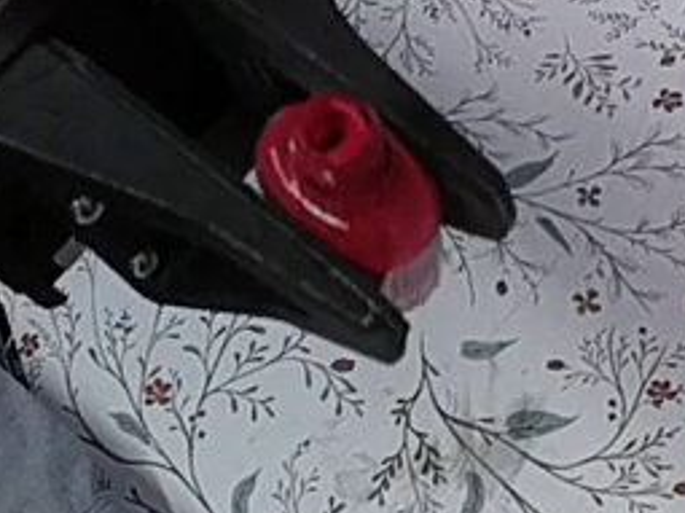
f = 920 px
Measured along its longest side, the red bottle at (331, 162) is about 3.2 cm.
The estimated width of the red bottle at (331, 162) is 1.8 cm.
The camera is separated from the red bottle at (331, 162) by 13.0 cm.
